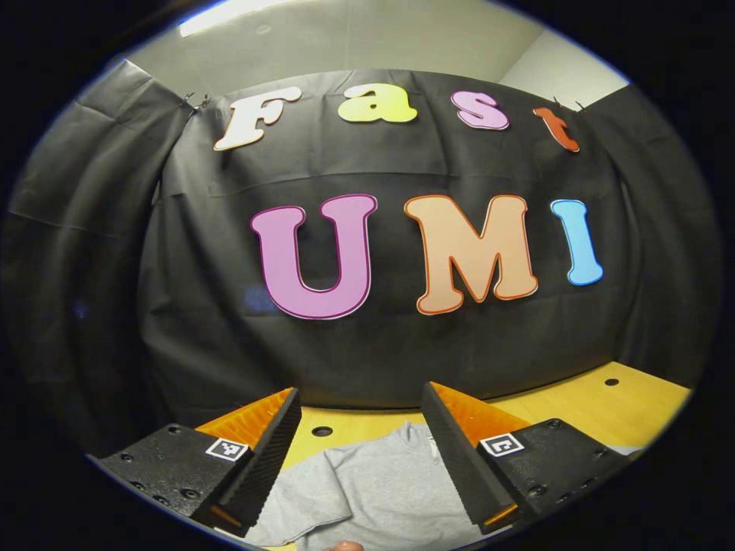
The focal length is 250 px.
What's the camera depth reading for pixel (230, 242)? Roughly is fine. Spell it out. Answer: Twenty-three inches
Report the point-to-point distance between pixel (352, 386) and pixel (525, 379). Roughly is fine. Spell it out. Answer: Eighteen inches
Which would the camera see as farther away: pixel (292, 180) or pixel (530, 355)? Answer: Pixel (292, 180)
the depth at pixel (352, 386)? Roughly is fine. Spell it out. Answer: Twenty-two inches
